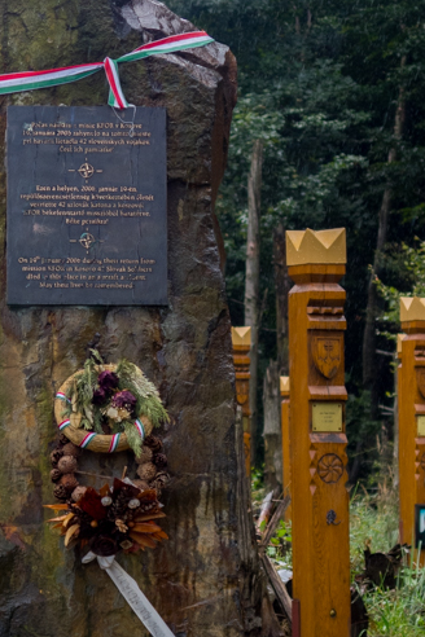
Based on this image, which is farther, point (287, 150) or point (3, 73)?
point (287, 150)

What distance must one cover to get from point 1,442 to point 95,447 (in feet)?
1.42

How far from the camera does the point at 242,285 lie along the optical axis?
20594mm

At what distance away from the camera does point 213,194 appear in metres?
5.09

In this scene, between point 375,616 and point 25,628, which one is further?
point 375,616

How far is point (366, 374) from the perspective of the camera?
20847 mm

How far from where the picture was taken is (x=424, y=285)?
41.2 ft

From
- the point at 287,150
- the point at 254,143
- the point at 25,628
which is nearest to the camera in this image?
the point at 25,628

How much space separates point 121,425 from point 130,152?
1279 mm

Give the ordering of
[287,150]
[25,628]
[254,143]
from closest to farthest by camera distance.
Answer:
[25,628] → [254,143] → [287,150]

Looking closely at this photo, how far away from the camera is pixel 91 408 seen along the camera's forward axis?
4610mm

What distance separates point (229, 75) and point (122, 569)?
8.04ft

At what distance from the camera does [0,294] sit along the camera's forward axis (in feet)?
15.7

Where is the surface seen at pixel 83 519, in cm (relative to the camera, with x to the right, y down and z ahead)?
(-56, 87, 453)

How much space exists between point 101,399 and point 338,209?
52.5 ft

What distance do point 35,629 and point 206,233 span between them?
196 centimetres

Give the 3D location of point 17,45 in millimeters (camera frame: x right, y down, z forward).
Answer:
(-923, -1291, 4931)

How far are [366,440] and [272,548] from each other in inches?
460

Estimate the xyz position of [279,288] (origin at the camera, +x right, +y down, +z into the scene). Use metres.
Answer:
(0.96, -0.44, 15.00)

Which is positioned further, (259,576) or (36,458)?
(259,576)

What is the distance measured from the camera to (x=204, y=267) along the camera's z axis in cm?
493

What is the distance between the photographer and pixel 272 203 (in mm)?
18706

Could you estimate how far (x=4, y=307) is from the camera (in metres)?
4.78
